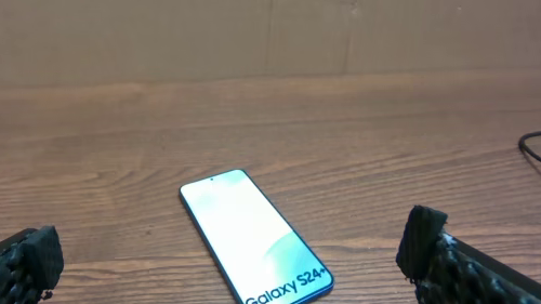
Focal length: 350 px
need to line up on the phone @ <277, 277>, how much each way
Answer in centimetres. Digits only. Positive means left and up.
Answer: -4.5, -15.1
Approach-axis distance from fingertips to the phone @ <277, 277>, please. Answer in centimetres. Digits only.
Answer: 11.8
